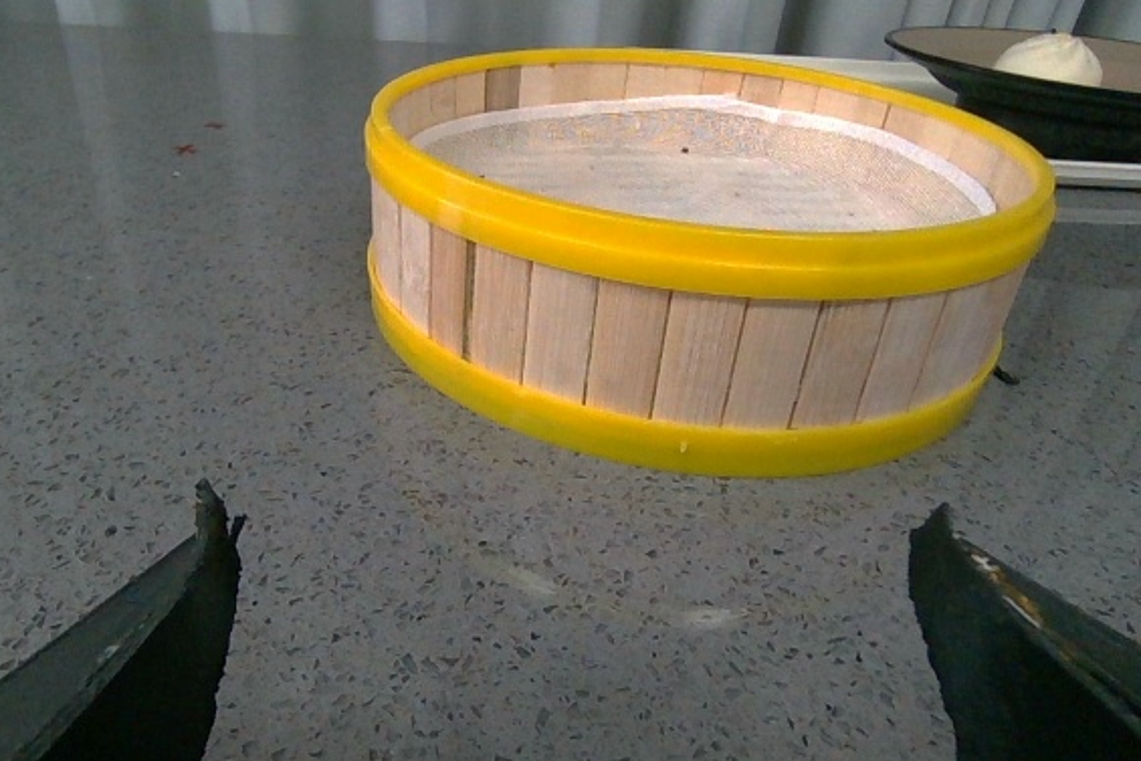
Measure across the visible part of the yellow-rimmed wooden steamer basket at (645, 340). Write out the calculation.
Physical size: about 18.2 cm
Opposite edges: (374, 220), (1011, 304)
Apparent size = sqrt((1011 - 374)^2 + (304 - 220)^2) = 643 px
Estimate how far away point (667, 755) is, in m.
0.145
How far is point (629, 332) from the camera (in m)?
0.197
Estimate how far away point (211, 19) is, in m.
0.721
